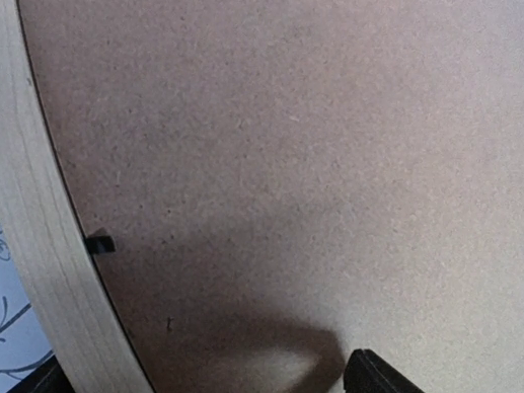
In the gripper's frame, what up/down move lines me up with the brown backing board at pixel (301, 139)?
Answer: up 0.059 m
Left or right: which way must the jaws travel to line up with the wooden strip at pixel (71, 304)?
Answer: left
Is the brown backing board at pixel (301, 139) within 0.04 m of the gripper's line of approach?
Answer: no
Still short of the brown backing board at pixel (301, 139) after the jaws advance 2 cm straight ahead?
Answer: yes
